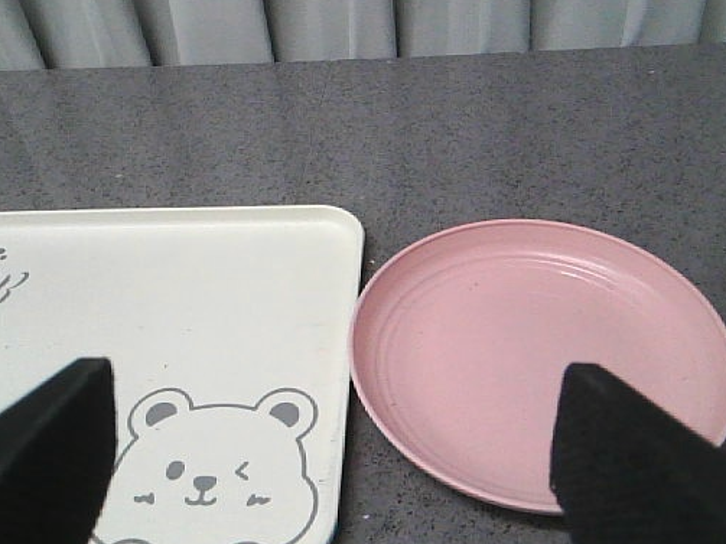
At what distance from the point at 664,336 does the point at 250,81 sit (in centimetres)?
46.4

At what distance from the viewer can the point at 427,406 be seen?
38.7 centimetres

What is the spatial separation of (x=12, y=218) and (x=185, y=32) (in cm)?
28.2

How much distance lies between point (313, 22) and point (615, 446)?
67.0cm

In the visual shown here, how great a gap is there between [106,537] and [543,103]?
48.1 cm

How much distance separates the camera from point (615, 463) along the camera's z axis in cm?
10.4

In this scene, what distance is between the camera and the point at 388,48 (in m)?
0.709

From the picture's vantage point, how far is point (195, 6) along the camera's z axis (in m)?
0.689

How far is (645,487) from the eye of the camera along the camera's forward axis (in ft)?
0.315

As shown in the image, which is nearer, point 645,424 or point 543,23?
point 645,424

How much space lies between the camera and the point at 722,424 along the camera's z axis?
34.2cm

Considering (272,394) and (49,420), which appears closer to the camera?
(49,420)

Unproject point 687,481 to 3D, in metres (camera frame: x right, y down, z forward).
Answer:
(0.037, 0.024, 0.086)

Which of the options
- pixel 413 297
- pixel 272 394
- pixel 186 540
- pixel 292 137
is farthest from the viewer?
pixel 292 137

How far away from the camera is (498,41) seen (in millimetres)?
697

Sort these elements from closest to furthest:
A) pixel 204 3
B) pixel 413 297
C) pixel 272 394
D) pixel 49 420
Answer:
pixel 49 420 < pixel 272 394 < pixel 413 297 < pixel 204 3

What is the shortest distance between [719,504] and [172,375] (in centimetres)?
36.9

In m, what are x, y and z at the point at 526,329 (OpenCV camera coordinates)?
(0.094, 0.033, 0.422)

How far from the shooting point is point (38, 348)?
440mm

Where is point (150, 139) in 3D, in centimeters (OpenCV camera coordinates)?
(-18.9, -11.8, 62.9)

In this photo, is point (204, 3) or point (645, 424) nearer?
point (645, 424)

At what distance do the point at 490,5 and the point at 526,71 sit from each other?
72 millimetres

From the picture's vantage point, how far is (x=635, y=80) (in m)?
0.641
